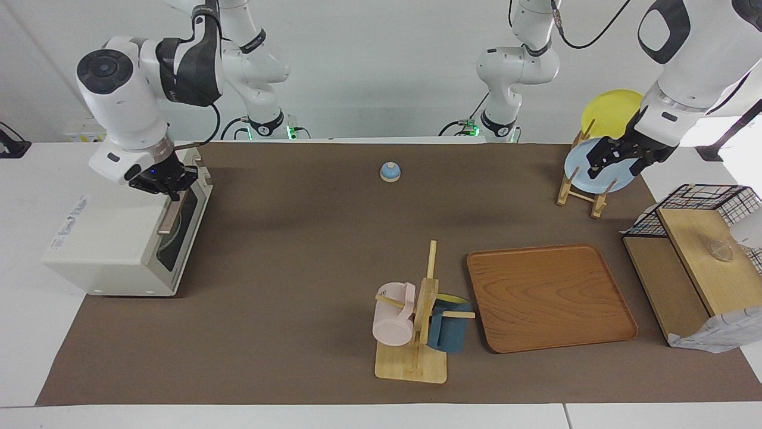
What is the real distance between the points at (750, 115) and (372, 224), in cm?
122.1
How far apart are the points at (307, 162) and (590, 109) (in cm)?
90.0
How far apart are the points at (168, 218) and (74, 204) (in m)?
0.204
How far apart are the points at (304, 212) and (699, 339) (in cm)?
101.5
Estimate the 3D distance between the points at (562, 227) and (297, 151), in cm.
85.7
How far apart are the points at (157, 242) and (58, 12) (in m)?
1.312
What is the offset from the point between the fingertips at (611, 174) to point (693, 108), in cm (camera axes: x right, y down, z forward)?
-0.8, -7.5, -20.7
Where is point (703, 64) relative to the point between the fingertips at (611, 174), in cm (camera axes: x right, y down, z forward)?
-3.1, -12.4, -25.0
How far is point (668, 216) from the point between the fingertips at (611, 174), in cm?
28.3
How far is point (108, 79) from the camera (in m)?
0.501
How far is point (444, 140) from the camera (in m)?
1.262
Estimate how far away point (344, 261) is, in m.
0.984
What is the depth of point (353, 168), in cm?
117.7
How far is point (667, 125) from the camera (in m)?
0.553
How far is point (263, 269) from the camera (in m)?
0.965
